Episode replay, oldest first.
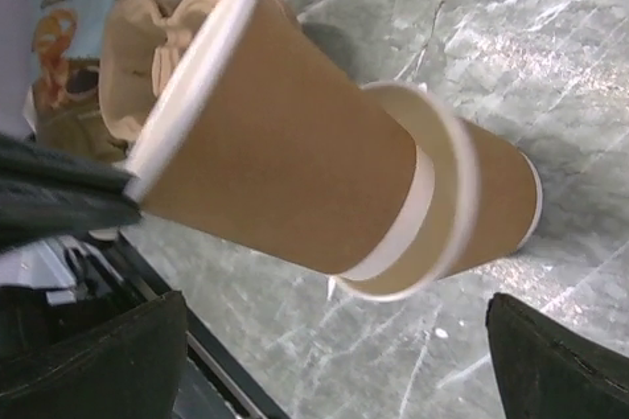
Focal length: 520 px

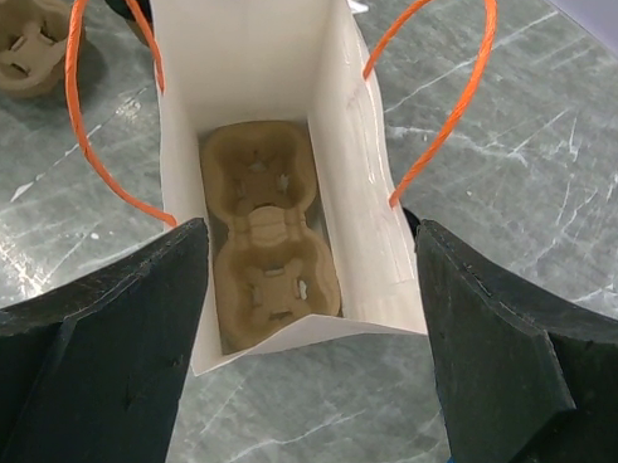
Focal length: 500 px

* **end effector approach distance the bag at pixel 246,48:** 199 millimetres.
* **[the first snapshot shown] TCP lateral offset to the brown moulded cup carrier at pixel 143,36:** Left by 162 millimetres.
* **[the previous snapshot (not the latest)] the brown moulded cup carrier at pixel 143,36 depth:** 398 millimetres.
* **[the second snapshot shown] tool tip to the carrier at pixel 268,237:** 311 millimetres.
